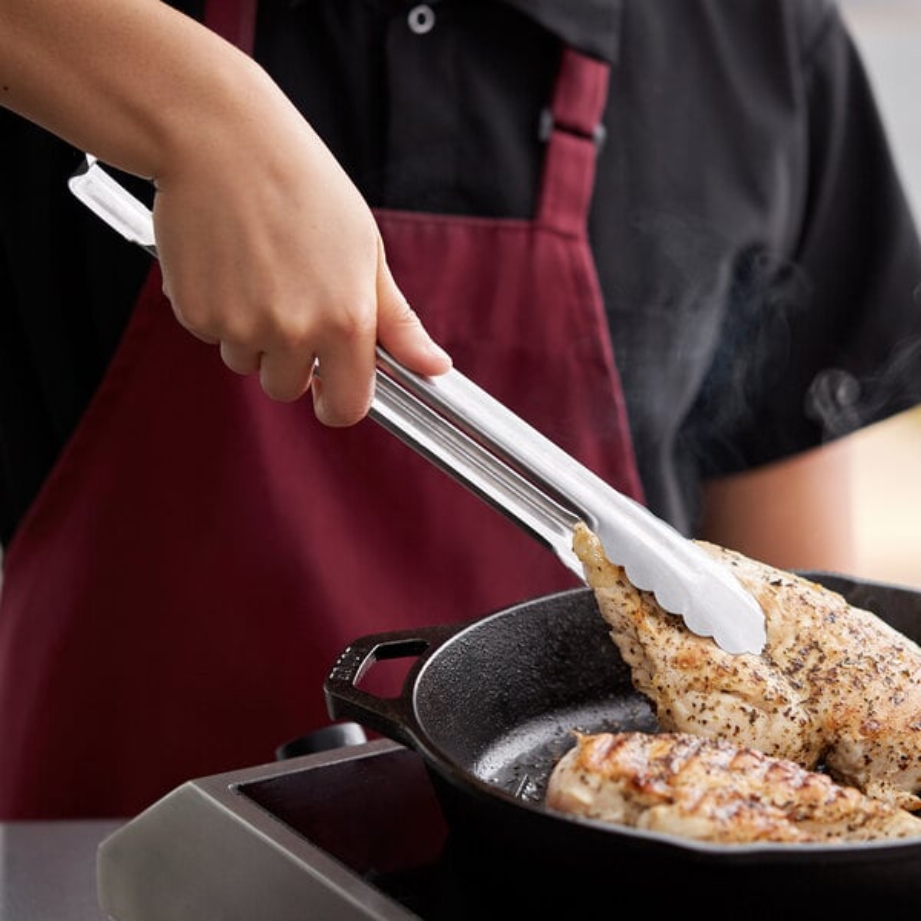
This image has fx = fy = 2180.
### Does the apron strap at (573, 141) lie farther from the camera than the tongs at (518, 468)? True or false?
true

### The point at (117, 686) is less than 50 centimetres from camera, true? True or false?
false

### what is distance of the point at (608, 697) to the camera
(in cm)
The distance from the camera to the point at (608, 697) is 86.7 centimetres.

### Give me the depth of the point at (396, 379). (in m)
In camera coordinates, the point at (396, 379) has a depth of 0.771 metres.

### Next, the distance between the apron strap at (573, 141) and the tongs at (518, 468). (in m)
From the apron strap at (573, 141) to the tongs at (518, 468) it is 0.302 metres.

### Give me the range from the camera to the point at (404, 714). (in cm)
In camera coordinates, the point at (404, 714) has a depth of 69.3 centimetres.

